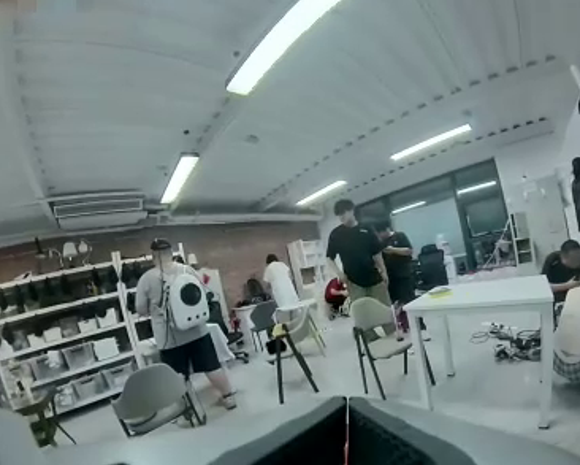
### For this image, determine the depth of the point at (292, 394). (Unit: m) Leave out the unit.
1.96

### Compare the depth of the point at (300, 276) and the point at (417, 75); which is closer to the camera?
point at (417, 75)

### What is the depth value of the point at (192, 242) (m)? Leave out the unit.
4.69

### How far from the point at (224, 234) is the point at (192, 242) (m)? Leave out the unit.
0.67

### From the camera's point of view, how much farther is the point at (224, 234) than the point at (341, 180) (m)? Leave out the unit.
0.81

